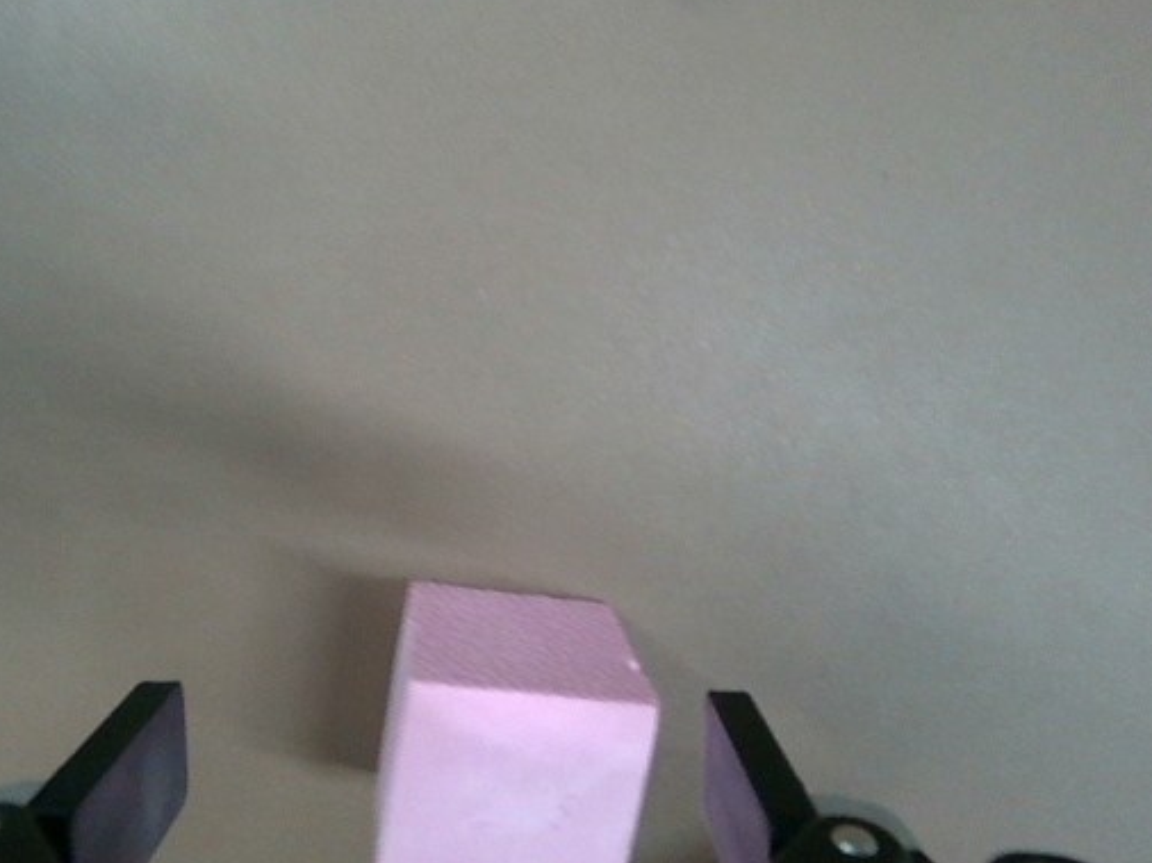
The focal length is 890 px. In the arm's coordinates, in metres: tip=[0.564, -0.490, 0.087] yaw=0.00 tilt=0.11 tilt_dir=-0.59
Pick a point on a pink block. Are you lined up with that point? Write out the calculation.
Pink block: pixel (522, 707)
Where the gripper would land: (435, 567)
Offset right in the image: about 0.018 m
Offset up in the image: about -0.014 m
Image right, in the arm's axes = (cos(yaw), sin(yaw)) = (cos(0.00), sin(0.00)) = (1.000, 0.000)
Image up, in the arm's axes = (-sin(yaw), cos(yaw)) = (0.000, 1.000)
Move = offset right * image right + offset up * image up = 0.018 * (1.000, 0.000) + (-0.014) * (0.000, 1.000) = (0.018, -0.014) m
Goal = tip + move = (0.564, -0.490) + (0.018, -0.014) = (0.582, -0.504) m
Length of the move = sqrt(0.018^2 + (-0.014)^2) = 0.023 m
Lined up (within 0.02 m)? 0.023 >= 0.02, so no
